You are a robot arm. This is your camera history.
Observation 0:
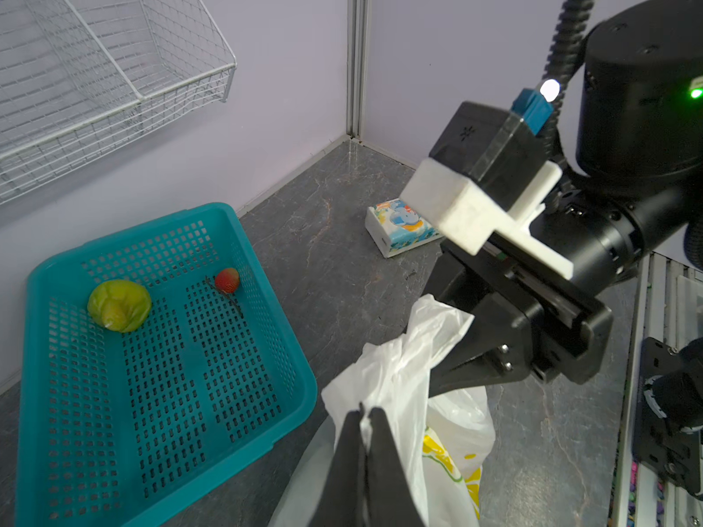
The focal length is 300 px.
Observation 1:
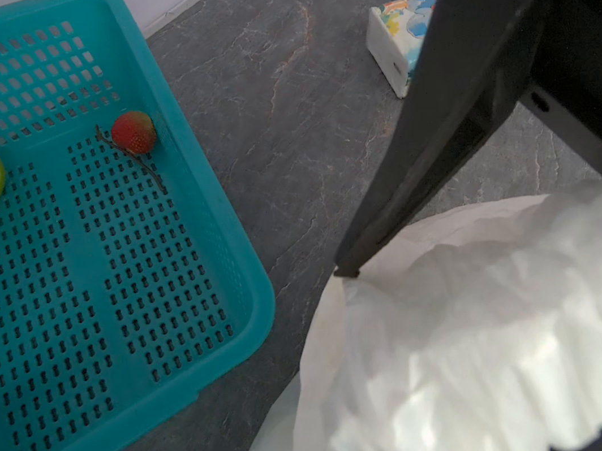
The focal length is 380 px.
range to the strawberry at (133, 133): 414 millimeters
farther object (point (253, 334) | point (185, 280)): point (185, 280)
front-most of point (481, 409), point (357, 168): point (481, 409)
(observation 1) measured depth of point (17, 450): 341 millimeters
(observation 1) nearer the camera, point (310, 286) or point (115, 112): point (310, 286)
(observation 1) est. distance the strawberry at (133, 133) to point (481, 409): 420 millimeters
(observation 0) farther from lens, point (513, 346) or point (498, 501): point (498, 501)
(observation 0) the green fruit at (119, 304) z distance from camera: 418 millimeters
